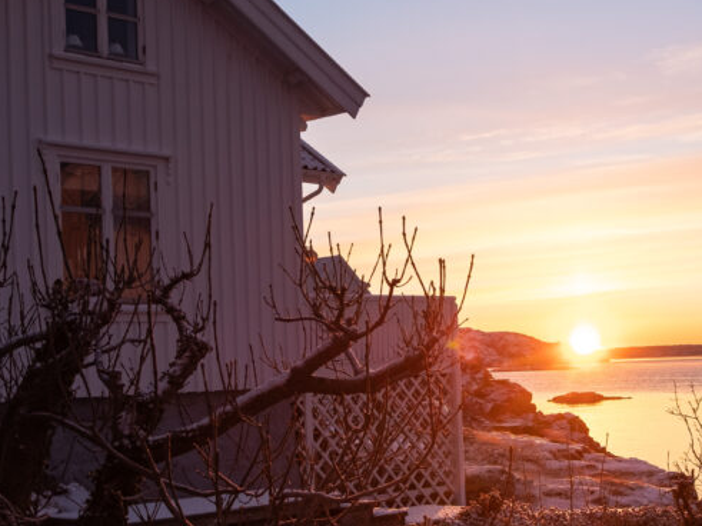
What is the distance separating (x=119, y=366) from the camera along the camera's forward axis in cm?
1159

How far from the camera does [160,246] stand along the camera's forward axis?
497 inches

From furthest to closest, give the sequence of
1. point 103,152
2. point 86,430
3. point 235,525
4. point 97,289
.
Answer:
point 103,152 > point 235,525 > point 97,289 > point 86,430

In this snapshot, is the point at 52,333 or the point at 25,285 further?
the point at 25,285

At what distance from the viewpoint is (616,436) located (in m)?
41.4

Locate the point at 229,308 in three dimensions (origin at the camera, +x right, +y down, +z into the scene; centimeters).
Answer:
(-145, 54, 1308)

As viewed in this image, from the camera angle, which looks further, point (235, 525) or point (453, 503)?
point (453, 503)

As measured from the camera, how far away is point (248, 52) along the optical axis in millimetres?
13823

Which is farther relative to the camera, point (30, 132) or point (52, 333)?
point (30, 132)

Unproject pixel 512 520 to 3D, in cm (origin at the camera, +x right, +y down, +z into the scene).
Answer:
(157, 251, 1066)

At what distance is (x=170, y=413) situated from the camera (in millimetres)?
12387

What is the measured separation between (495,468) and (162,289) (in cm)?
1265

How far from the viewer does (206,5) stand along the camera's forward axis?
44.2 ft

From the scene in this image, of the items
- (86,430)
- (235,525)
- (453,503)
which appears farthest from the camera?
(453,503)

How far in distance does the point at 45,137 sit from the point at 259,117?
3019 millimetres

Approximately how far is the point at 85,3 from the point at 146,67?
3.23 feet

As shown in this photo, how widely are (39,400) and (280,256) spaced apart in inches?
290

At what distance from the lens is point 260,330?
43.9ft

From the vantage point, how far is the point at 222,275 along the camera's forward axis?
13.1m

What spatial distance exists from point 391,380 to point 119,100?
7277mm

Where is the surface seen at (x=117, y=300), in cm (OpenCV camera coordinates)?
(-141, 23, 666)

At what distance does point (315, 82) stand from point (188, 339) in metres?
7.65

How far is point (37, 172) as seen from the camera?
455 inches
